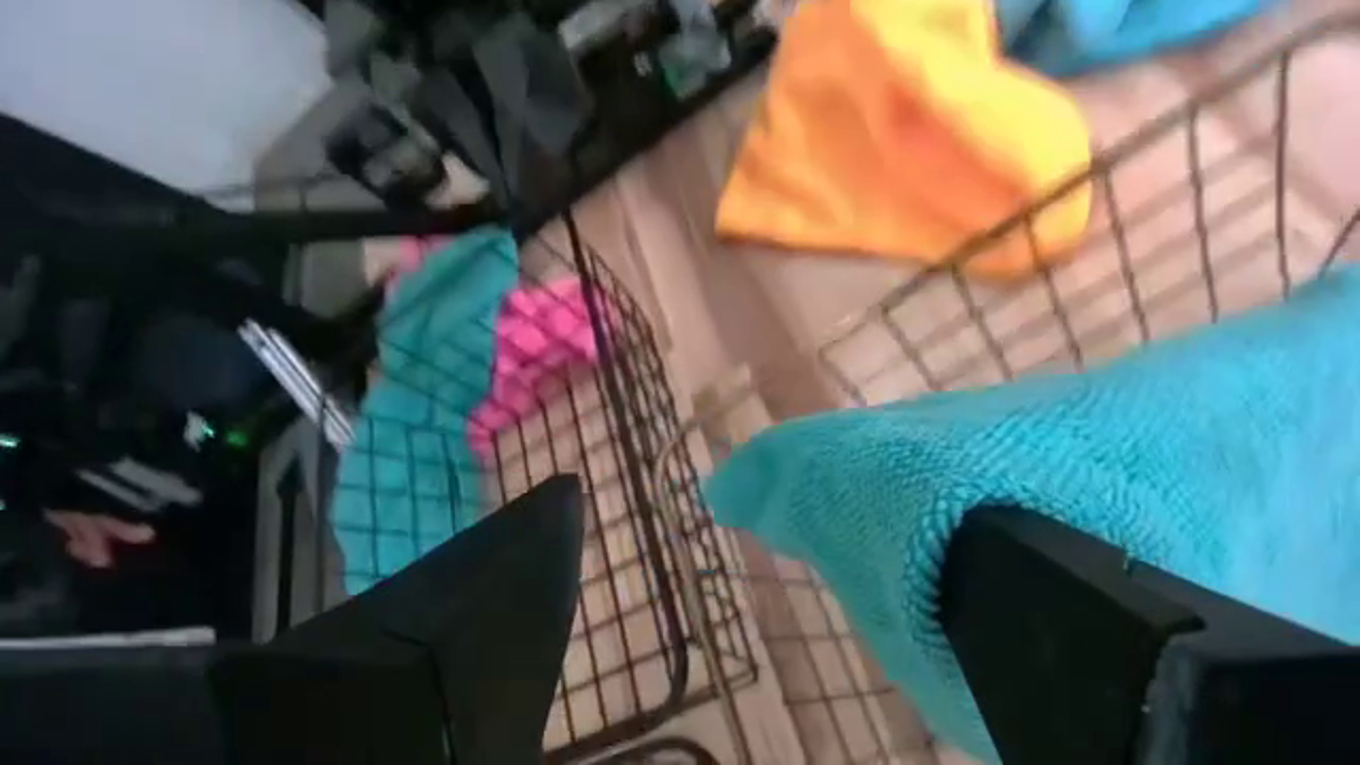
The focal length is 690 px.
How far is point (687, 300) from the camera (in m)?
0.479
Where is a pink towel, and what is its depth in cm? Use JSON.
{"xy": [545, 341], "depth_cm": 51.0}
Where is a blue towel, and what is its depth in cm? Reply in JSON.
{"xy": [409, 481], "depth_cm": 56.0}
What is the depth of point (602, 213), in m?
0.557
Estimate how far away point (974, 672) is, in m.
0.088
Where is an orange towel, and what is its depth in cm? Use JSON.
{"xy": [914, 137], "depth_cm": 38.4}
